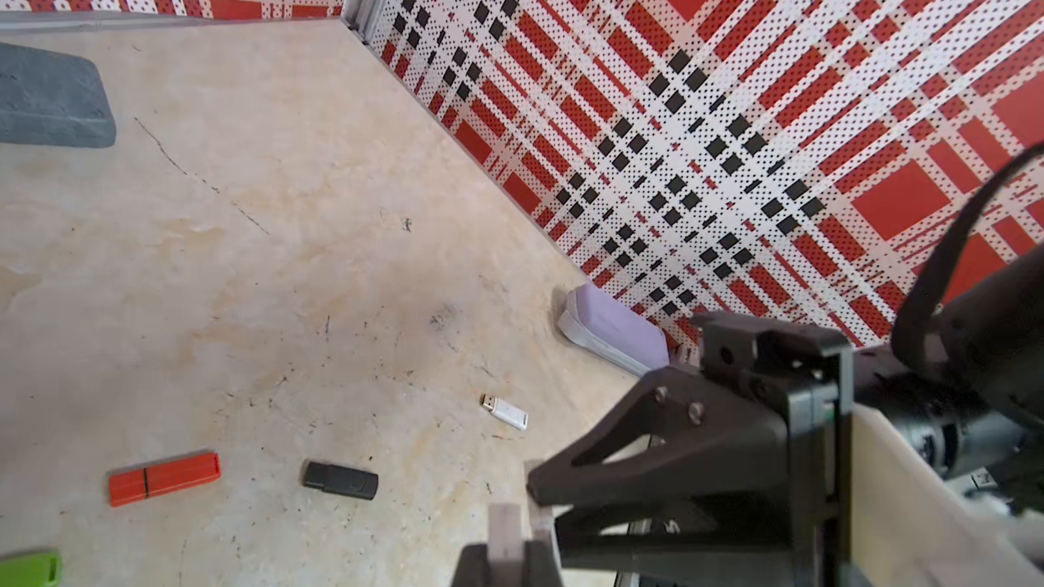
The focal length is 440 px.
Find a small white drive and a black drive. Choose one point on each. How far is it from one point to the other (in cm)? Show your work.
Small white drive: at (504, 410), depth: about 45.6 cm
Black drive: at (340, 479), depth: about 33.1 cm
Difference in the image plane: about 12.7 cm
Depth difference = 45.6 - 33.1 = 12.5 cm
Straight-line distance = sqrt(difference in the image plane^2 + depth difference^2) = sqrt(12.7^2 + 12.5^2) = 17.8 cm
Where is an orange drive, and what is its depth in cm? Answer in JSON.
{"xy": [163, 477], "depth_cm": 27.4}
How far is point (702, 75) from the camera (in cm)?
56.6
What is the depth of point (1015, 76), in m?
0.45
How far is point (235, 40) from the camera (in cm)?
50.9
